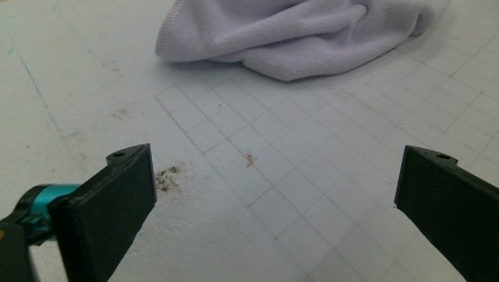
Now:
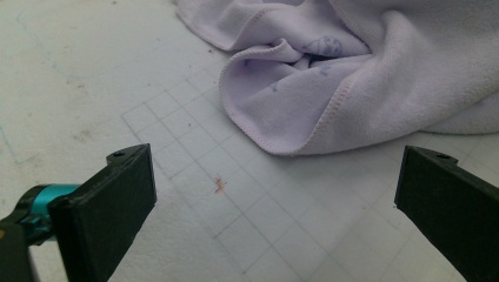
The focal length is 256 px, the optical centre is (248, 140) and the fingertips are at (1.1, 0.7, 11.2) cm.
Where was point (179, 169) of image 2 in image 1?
[211, 145]
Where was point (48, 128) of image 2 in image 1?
[88, 107]
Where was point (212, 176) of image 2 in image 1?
[243, 152]
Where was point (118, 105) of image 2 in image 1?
[151, 86]
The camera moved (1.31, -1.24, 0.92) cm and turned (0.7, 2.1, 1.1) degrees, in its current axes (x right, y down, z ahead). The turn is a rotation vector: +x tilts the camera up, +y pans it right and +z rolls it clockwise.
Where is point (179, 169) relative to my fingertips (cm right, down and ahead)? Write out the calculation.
In image 1: (211, 145)
Lens distortion: small
Corrected for the turn = (211, 145) rotated by (-0.7, -2.1, -1.1) degrees = (201, 149)
Disparity in x = 201 - 179 = 22 px
Pixels from centre = 201 - 248 = -47 px
Depth = (focal length * move right - pixels from centre * move ahead) / disparity = (256 * 1.31 - (-47) * 0.92) / 22 = (335.36 - (-43.24)) / 22 = 378.6 / 22 = 17.2 cm
Right of the camera = (x - centre x) * depth / focal length = (179 - 248) * 17.2 / 256 = -4.6 cm
Down from the camera = (y - centre y) * depth / focal length = (169 - 140) * 17.2 / 256 = 1.9 cm
From the fingertips = (right, down, depth) - fingertips = (-4.6, 1.9, 17.2) - (1.1, 0.7, 11.2) = (-5.7, 1.2, 6.0) cm
Would the fingertips close on that exact spot? no
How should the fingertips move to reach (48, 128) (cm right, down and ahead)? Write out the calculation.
In image 1: (88, 107)
Lens distortion: small
Corrected for the turn = (88, 107) rotated by (-0.7, -2.1, -1.1) degrees = (74, 113)
Disparity in x = 74 - 48 = 26 px
Pixels from centre = 74 - 248 = -174 px
Depth = (focal length * move right - pixels from centre * move ahead) / disparity = (256 * 1.31 - (-174) * 0.92) / 26 = (335.36 - (-160.08)) / 26 = 495.44 / 26 = 19.1 cm
Right of the camera ~ -15.1 cm
Down from the camera ~ -0.9 cm
From the fingertips = (right, down, depth) - fingertips = (-15.1, -0.9, 19.1) - (1.1, 0.7, 11.2) = (-16.2, -1.6, 7.9) cm
Would the fingertips close on that exact spot? no
